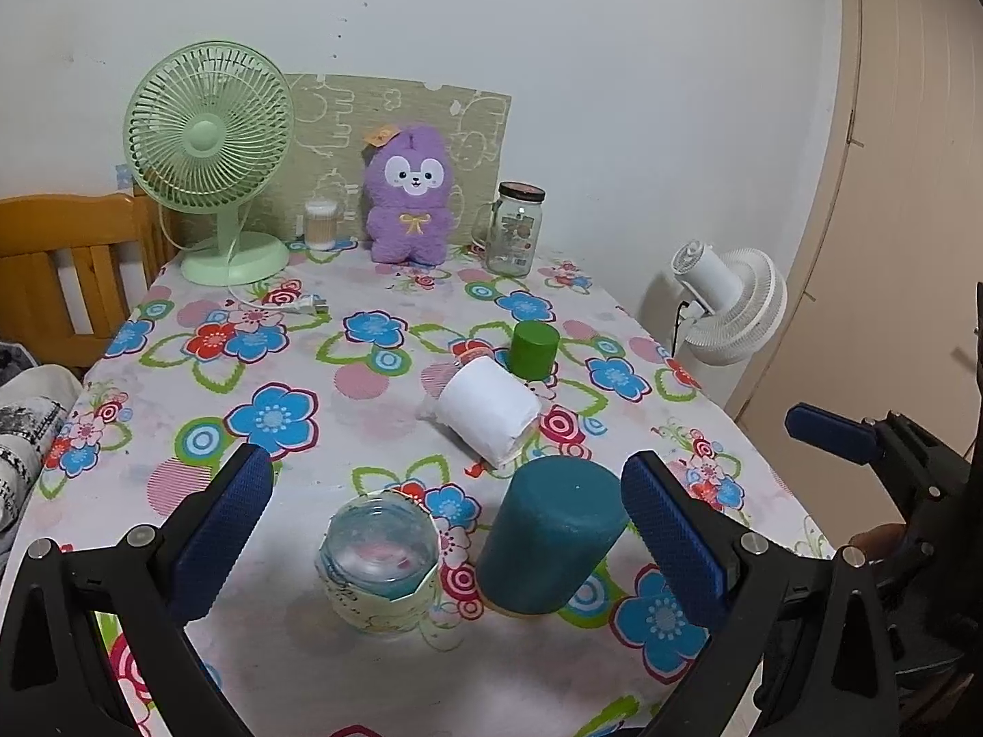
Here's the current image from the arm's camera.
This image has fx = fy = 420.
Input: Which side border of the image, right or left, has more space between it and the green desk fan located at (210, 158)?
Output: right
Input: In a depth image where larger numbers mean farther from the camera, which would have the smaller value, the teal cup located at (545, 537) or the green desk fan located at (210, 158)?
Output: the teal cup
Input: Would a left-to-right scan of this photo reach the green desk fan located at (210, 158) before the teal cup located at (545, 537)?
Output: yes
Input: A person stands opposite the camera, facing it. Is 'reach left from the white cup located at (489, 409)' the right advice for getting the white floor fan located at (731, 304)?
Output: yes
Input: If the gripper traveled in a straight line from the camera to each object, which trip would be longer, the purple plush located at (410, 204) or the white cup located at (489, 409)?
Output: the purple plush
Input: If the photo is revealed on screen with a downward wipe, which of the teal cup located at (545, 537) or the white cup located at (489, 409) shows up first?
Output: the white cup
